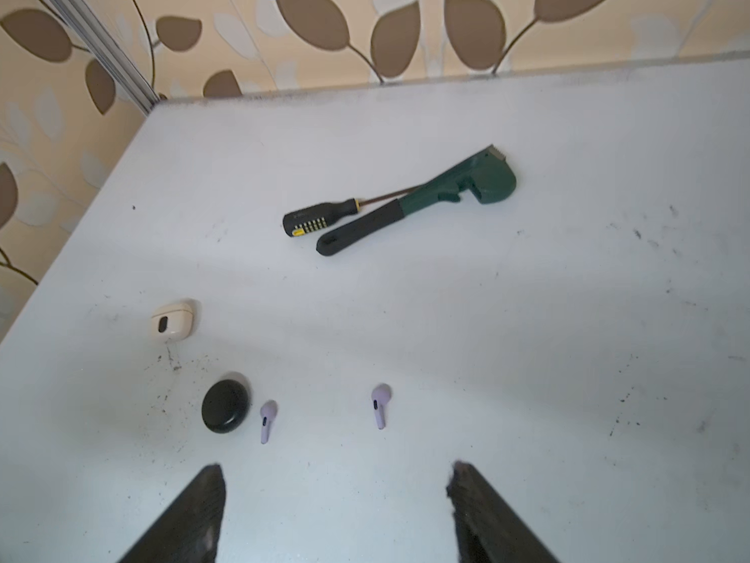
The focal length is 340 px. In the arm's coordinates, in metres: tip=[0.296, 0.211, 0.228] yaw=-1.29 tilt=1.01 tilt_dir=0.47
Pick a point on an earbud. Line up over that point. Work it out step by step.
Earbud: at (380, 394)
Where the gripper would land: (410, 492)
Offset right in the image: about -0.018 m
Offset up in the image: about 0.074 m
Image right, in the arm's axes = (cos(yaw), sin(yaw)) = (cos(-1.29), sin(-1.29)) = (0.277, -0.961)
Image up, in the arm's axes = (-sin(yaw), cos(yaw)) = (0.961, 0.277)
Move = offset right * image right + offset up * image up = -0.018 * (0.277, -0.961) + 0.074 * (0.961, 0.277) = (0.066, 0.038) m
Target = tip + move = (0.296, 0.211) + (0.066, 0.038) = (0.362, 0.249) m
Distance to move = sqrt(0.066^2 + 0.038^2) = 0.076 m
Lined up before the move (within 0.02 m)? 0.076 >= 0.02, so no
